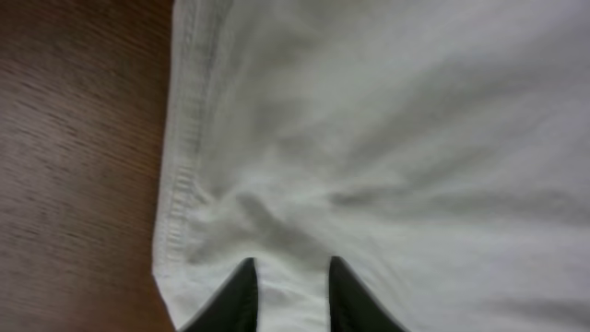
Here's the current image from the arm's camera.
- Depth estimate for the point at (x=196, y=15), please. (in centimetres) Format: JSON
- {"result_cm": 9.3}
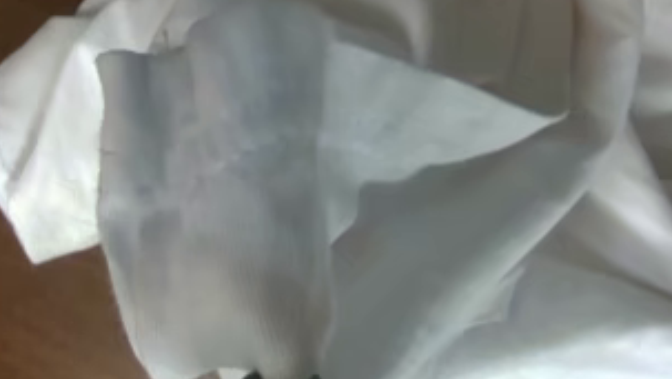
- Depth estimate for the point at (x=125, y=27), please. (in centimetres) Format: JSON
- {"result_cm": 20.2}
